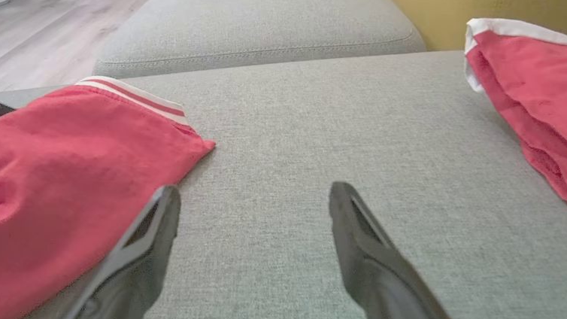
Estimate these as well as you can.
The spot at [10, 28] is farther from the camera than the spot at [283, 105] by 1788 millimeters.
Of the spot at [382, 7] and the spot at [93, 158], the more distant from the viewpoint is the spot at [382, 7].
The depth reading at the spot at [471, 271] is 180 millimeters.
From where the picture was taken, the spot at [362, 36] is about 574 millimeters away.
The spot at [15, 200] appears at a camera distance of 147 millimeters.
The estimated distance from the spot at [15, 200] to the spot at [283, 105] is 208 millimeters.
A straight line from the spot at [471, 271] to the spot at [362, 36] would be 461 millimeters long.
